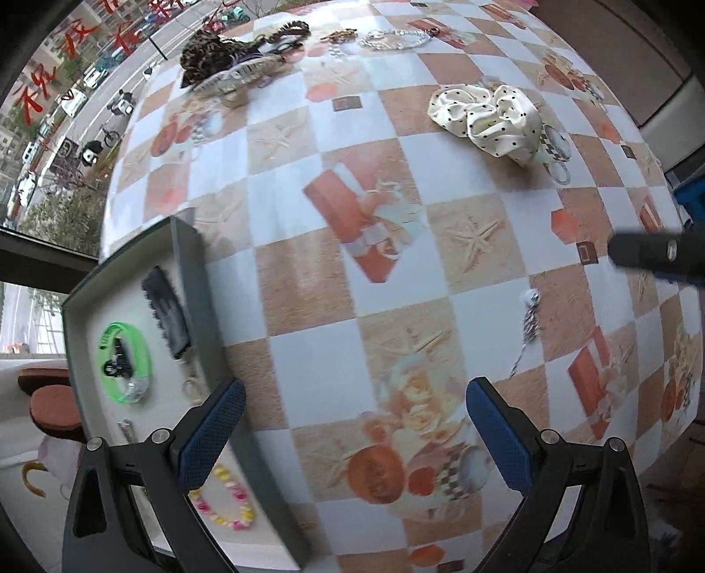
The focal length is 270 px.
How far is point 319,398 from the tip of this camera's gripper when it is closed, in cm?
5.9

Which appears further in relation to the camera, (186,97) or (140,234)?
(186,97)

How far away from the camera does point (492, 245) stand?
175mm

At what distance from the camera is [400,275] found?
0.587ft

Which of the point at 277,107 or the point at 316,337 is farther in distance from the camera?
the point at 277,107

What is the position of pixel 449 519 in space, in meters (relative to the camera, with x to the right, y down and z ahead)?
(0.074, 0.173, 0.155)

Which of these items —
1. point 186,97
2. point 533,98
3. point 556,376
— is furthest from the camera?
point 186,97

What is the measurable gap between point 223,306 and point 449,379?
0.557 ft

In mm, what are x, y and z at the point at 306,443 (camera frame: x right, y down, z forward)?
(-35, 100, 172)

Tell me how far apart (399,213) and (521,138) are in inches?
4.24

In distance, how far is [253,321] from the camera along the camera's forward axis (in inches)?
7.25

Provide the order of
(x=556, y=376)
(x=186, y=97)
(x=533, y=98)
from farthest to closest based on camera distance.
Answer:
(x=186, y=97) > (x=533, y=98) > (x=556, y=376)

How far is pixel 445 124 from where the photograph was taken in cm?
17.2

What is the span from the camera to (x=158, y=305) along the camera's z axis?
181 mm

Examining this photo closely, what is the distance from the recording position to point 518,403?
0.530 ft

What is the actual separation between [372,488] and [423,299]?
0.14 metres

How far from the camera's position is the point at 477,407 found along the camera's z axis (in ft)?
0.31

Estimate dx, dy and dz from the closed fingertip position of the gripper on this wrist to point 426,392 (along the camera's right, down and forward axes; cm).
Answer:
(4.7, 2.6, 3.9)

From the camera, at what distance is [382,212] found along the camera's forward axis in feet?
0.61

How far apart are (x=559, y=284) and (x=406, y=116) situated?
188 mm

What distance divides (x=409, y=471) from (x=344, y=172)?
22.6 cm

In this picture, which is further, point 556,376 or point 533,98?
point 533,98

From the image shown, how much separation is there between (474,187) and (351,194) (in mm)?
94

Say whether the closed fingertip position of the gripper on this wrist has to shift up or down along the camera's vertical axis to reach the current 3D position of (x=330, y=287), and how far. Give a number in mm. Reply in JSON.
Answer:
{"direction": "up", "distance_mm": 44}

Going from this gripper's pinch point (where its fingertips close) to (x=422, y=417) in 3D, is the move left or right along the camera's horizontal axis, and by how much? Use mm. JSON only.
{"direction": "right", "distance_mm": 45}

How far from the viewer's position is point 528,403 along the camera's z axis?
16.1 cm

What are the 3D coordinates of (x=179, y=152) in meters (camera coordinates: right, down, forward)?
(-0.185, -0.157, 0.210)
